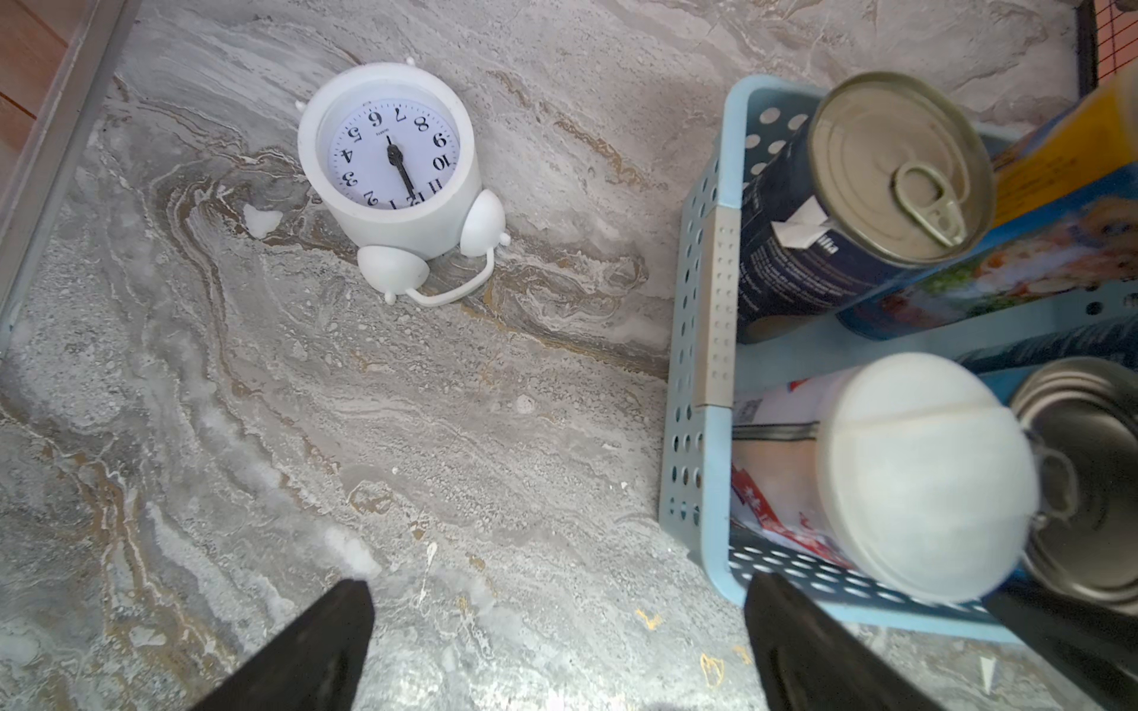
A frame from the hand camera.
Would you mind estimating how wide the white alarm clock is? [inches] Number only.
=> 3.1
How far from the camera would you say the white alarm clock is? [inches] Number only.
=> 8.4
